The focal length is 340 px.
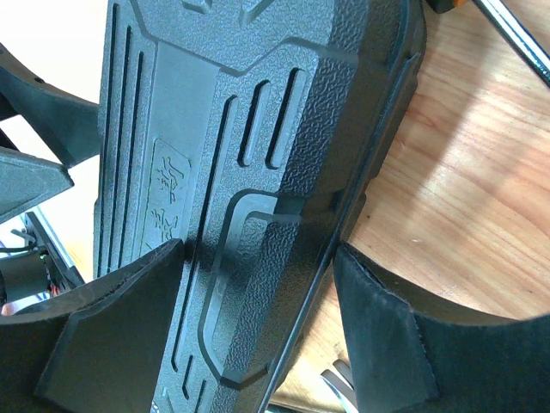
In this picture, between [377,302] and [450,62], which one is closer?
[377,302]

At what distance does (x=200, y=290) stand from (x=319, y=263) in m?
0.053

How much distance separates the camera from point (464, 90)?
0.127m

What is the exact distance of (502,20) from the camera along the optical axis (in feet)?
0.363

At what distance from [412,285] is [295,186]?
45 mm

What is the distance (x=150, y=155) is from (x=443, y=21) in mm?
134

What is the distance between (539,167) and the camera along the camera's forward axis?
117 millimetres

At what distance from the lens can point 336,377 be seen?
7.15 inches

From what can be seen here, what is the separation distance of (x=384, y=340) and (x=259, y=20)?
9.7cm

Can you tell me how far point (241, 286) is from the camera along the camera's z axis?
0.413 feet

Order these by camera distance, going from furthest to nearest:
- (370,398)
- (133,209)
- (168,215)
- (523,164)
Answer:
(133,209), (168,215), (523,164), (370,398)

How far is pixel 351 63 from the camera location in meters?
0.091

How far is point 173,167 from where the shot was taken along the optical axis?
0.143 m

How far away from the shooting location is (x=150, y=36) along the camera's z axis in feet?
0.451

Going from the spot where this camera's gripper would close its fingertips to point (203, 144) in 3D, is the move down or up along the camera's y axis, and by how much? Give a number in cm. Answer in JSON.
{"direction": "up", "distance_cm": 4.2}

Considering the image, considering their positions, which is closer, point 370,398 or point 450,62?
point 370,398

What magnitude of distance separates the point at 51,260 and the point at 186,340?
0.412 m

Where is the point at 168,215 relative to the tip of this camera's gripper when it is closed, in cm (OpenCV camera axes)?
(-4.1, -1.4, 0.3)

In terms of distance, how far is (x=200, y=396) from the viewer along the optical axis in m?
0.162

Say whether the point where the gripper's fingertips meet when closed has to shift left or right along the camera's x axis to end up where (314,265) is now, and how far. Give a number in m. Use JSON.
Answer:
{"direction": "right", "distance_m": 0.023}

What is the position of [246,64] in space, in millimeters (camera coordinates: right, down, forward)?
(-8, -45, 107)

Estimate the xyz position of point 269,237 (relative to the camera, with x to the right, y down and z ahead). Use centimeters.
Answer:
(-0.1, 1.2, 11.4)

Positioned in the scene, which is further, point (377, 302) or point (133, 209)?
point (133, 209)

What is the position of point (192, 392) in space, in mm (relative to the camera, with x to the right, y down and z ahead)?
(-40, 95, 167)

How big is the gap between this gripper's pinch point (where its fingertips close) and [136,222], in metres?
0.070

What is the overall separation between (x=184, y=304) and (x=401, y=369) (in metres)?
0.109

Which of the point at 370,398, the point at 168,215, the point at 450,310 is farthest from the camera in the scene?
the point at 168,215
